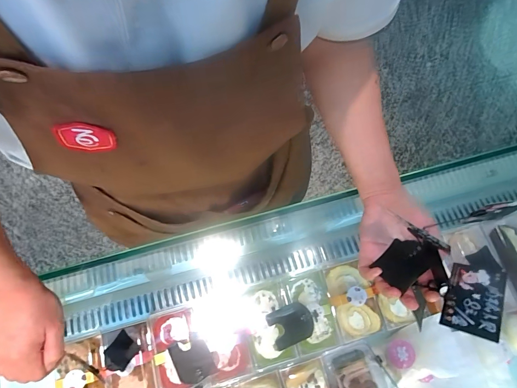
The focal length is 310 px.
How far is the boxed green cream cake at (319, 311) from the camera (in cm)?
61.6
